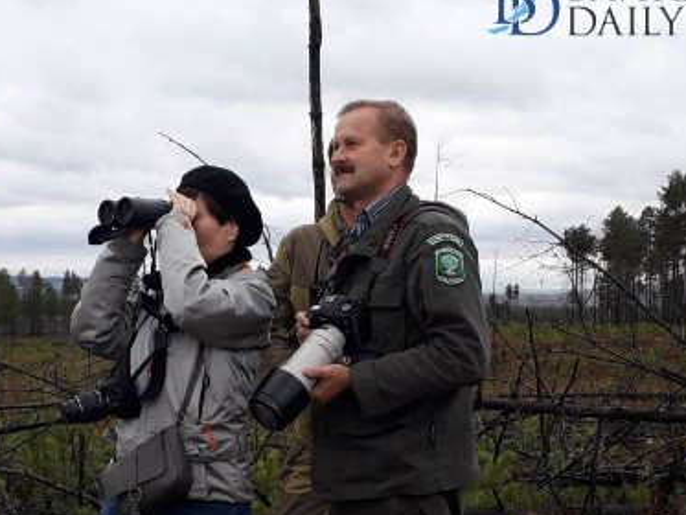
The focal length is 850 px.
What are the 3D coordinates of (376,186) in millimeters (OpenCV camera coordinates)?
(91, -198, 2438)

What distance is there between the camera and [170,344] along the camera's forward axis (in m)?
2.51

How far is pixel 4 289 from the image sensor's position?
233 feet

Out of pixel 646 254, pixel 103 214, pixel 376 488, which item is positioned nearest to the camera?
pixel 376 488

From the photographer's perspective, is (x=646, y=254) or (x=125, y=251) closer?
(x=125, y=251)

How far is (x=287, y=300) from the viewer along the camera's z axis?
352cm

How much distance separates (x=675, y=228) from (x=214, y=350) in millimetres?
45973

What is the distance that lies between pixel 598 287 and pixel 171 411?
9.75 feet

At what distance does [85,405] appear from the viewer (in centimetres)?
247

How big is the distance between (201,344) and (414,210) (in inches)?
29.2

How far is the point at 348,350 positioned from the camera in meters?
2.28

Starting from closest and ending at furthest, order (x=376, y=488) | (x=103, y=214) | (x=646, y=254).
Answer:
(x=376, y=488) → (x=103, y=214) → (x=646, y=254)

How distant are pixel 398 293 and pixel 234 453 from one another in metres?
0.70

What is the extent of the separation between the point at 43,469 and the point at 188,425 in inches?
138

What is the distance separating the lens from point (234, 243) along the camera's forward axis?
2.73 m

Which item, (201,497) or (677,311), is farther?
(677,311)

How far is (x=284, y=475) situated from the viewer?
10.9 ft

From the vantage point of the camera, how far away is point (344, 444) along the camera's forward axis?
2241mm

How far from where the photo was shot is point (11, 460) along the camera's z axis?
5.75 metres

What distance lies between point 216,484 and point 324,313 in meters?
0.61

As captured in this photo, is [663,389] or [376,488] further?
[663,389]

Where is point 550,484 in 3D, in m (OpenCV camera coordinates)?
(1.31, 1.44, 5.42)

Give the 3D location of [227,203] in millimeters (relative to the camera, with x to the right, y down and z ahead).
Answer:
(-366, -171, 2675)
